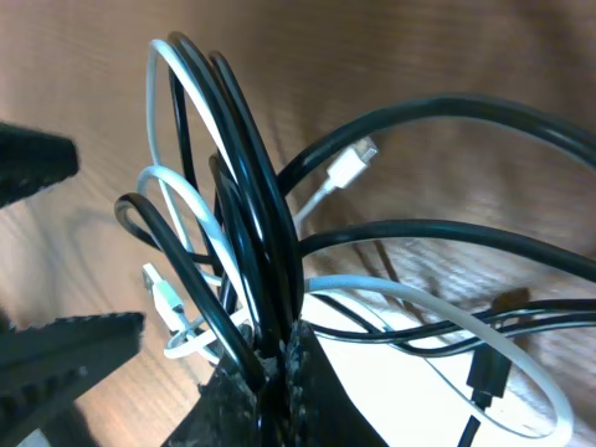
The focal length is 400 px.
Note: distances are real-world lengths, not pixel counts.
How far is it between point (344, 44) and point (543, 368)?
14.3 centimetres

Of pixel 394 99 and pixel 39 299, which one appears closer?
pixel 394 99

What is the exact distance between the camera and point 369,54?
167mm

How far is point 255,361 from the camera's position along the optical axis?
0.238 ft

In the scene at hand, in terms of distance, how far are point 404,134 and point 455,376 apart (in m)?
0.096

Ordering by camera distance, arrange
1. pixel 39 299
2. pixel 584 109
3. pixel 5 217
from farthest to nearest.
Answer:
pixel 5 217, pixel 39 299, pixel 584 109

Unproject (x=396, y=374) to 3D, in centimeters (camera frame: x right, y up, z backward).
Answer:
(4.1, -6.3, -17.2)

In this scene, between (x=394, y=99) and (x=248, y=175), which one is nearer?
(x=248, y=175)

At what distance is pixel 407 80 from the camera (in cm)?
16.0

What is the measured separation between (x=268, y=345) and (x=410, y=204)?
10.0cm

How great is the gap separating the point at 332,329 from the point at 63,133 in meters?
0.265

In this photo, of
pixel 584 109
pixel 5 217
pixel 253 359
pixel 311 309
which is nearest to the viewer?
pixel 253 359

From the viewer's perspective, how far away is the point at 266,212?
89mm

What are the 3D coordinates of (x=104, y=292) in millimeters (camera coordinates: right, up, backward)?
(-145, -52, -291)

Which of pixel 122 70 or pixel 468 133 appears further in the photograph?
pixel 122 70

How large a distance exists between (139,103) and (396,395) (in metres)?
0.220

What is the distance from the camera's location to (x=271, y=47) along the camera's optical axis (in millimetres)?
192

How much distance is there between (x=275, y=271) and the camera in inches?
3.52

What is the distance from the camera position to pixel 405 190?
164mm

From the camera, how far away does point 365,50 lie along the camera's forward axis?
6.59 inches

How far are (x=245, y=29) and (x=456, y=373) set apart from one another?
182 millimetres

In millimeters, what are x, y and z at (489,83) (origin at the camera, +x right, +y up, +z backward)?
(66, 48, -145)

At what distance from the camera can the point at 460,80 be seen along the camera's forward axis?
0.150 meters
